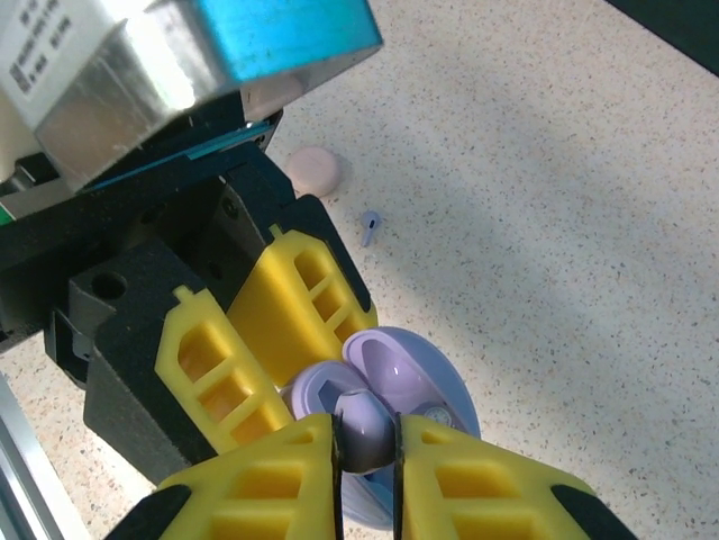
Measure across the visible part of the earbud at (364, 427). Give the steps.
Physical size ~ 1.6 cm
Opposite edges: (359, 389), (371, 472)
Size in pixels = sqrt((371 - 359)**2 + (472 - 389)**2) = 84 px
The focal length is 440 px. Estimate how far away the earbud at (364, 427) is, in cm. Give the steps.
Depth = focal length * physical size / size in pixels = 440 * 1.6 / 84 = 8.4 cm
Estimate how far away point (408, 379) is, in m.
0.11
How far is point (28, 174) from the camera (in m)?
0.09
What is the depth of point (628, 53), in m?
0.47
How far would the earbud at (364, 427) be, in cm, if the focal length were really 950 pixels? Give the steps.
Depth = focal length * physical size / size in pixels = 950 * 1.6 / 84 = 18.1 cm
